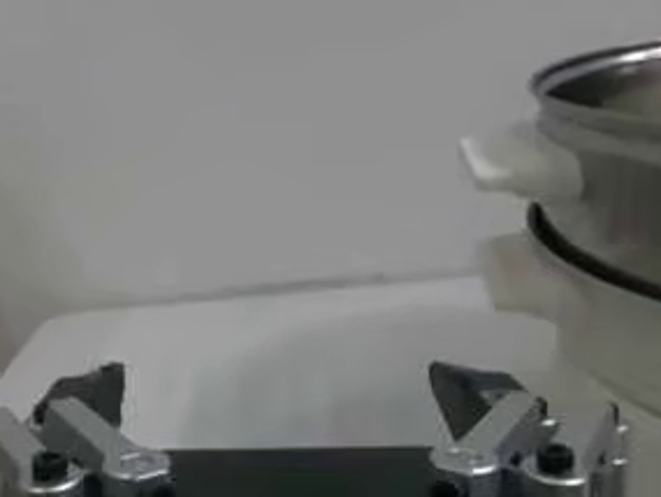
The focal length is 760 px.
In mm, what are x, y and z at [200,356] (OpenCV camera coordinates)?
(-107, 87, 622)

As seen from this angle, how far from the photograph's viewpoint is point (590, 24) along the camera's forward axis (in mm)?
660

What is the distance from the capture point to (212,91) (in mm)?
671

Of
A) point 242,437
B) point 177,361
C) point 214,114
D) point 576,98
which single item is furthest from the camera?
point 214,114

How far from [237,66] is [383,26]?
0.431 ft

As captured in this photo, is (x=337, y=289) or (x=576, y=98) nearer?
(x=576, y=98)

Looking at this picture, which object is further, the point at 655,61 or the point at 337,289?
the point at 337,289

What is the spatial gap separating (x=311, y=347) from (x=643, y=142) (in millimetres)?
366

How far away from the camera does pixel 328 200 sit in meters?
0.707

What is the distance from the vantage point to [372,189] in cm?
70.4

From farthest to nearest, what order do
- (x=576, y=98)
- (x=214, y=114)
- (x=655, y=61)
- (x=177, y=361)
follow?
(x=214, y=114)
(x=177, y=361)
(x=655, y=61)
(x=576, y=98)

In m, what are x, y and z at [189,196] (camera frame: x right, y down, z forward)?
(-0.133, -0.049, 0.703)

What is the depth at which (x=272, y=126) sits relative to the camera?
68.3 cm

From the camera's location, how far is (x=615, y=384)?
357mm

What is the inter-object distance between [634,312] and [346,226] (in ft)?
1.336

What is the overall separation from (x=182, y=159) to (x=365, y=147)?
6.60 inches

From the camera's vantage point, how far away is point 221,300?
2.385 feet

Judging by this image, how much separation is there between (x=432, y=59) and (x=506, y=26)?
0.219ft

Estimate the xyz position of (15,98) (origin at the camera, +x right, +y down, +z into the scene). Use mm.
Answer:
(-292, -138, 668)

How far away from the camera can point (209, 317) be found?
688 mm

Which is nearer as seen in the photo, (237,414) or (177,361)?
(237,414)

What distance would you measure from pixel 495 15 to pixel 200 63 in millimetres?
257

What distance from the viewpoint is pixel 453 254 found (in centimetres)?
72.7
